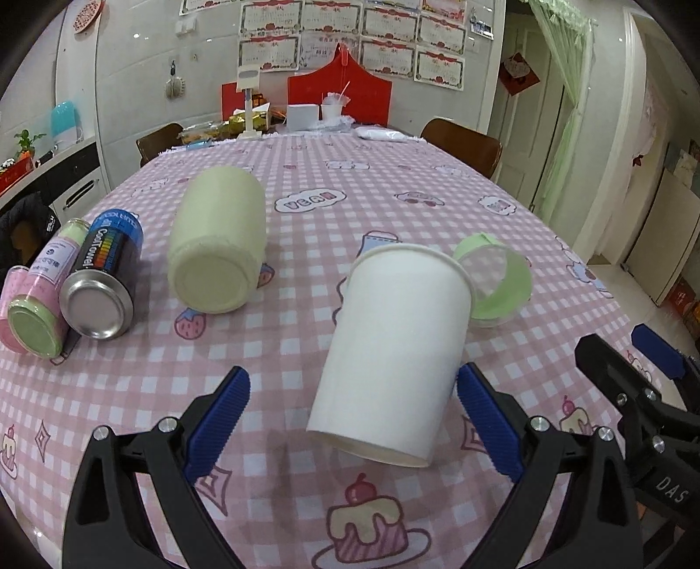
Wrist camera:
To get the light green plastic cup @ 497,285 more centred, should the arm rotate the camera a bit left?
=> No.
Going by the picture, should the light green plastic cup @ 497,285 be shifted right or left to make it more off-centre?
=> Right.
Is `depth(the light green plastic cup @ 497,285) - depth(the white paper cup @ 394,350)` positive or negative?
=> Positive.
